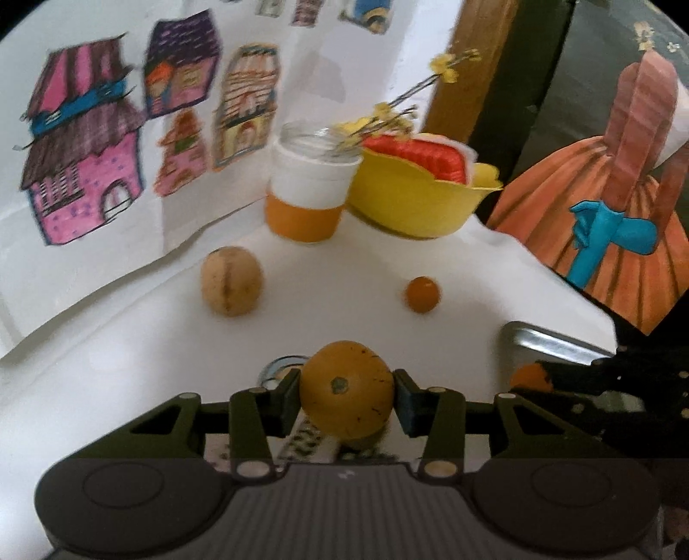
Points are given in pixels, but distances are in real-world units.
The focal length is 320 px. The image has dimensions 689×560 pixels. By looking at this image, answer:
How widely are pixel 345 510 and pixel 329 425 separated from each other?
3.39 inches

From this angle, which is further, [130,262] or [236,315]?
[236,315]

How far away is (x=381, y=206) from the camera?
1.111ft

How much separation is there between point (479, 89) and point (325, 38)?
0.263 meters

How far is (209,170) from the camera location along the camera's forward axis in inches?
8.25

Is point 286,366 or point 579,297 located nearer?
point 286,366

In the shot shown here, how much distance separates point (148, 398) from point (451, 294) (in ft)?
0.928

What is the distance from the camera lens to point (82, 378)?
0.484 ft

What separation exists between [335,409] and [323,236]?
216 mm

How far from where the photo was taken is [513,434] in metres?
0.067

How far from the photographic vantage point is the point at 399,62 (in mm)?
394

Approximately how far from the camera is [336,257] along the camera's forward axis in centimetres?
31.2

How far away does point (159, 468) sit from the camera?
5.2cm

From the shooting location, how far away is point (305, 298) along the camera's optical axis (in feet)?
0.850

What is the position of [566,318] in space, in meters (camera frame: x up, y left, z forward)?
(-0.026, -0.291, 0.350)

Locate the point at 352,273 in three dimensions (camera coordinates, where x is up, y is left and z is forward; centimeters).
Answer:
(2.4, -0.6, 30.0)

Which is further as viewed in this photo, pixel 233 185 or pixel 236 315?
pixel 233 185

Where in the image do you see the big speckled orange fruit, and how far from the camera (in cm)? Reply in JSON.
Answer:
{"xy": [346, 390], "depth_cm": 12.8}
